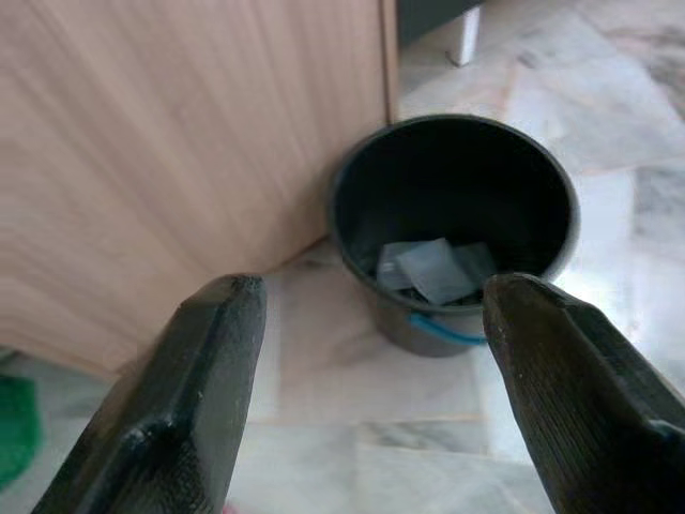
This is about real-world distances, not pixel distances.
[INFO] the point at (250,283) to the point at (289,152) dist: 51.2cm
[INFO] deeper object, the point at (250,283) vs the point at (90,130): The point at (90,130)
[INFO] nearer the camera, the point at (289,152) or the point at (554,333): The point at (554,333)
